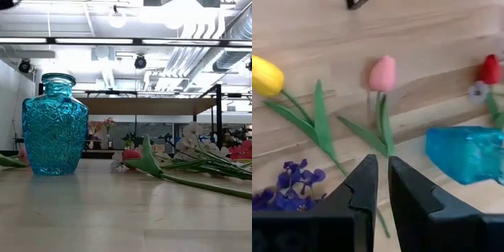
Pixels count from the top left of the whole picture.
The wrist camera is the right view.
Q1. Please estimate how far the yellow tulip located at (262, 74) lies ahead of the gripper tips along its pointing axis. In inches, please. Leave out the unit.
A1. 5.3

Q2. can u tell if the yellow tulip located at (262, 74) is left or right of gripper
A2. left

